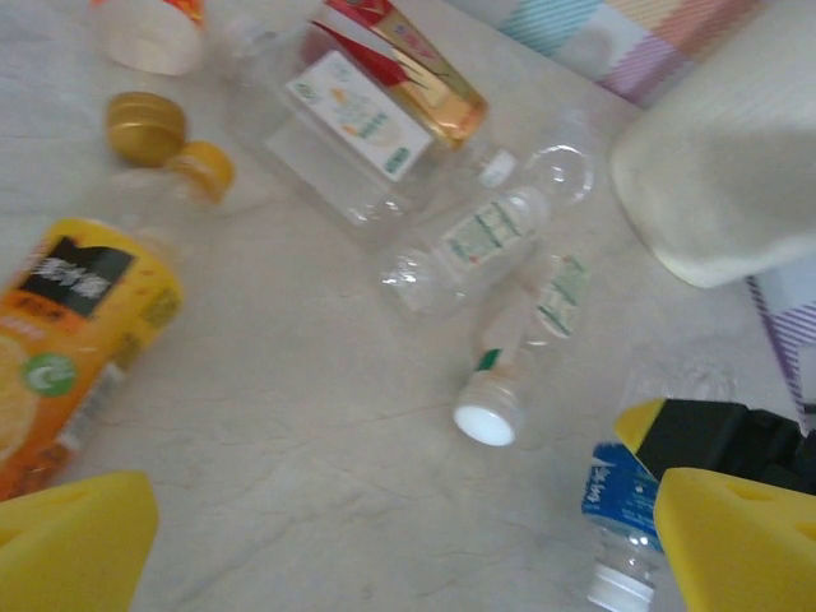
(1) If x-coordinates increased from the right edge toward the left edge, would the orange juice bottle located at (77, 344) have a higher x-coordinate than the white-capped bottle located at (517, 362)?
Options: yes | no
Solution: yes
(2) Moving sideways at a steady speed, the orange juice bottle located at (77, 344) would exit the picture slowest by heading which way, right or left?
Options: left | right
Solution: right
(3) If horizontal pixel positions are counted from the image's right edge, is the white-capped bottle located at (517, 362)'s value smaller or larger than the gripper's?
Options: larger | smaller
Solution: smaller
